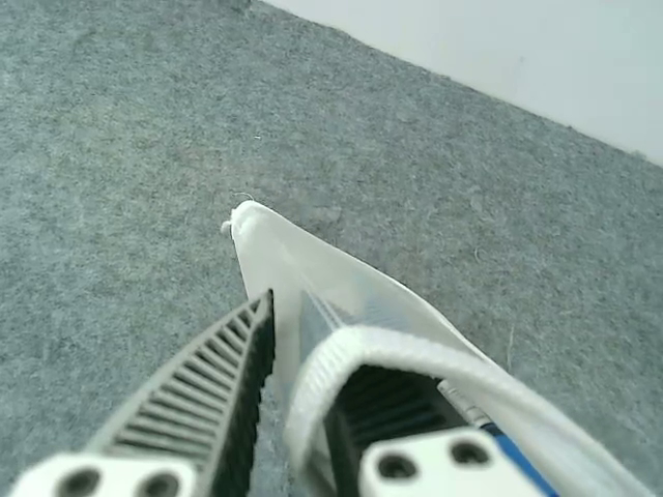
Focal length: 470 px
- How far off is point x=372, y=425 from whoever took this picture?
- 9 centimeters
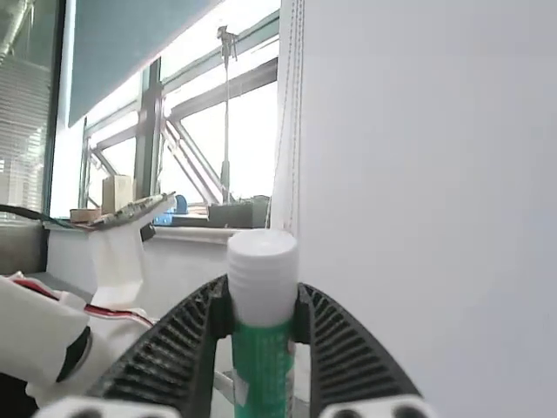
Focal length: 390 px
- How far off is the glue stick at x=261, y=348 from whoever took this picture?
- 12 centimeters
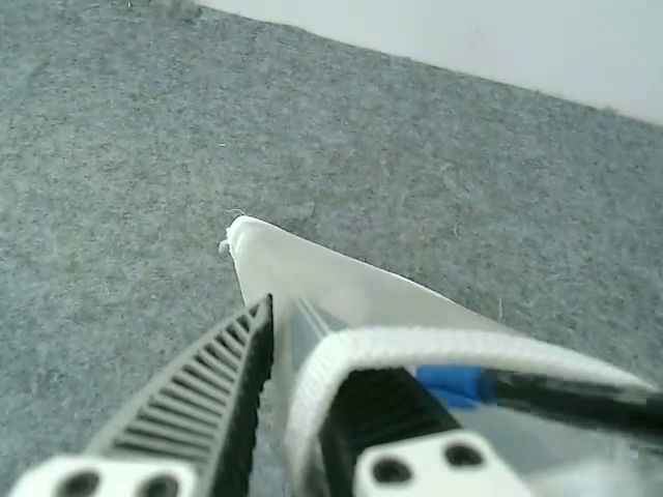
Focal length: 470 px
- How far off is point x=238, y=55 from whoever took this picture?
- 37 centimeters
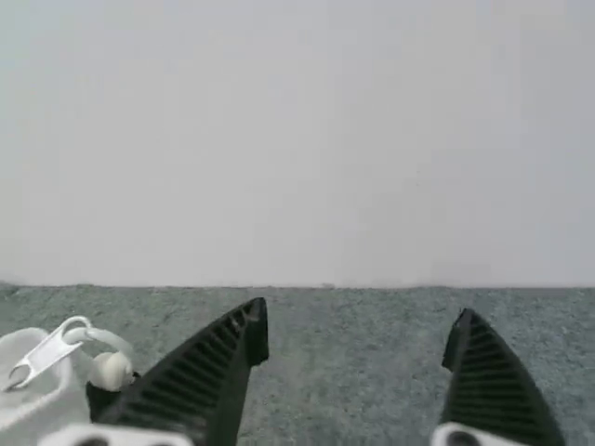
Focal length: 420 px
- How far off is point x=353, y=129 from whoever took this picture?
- 38 centimeters
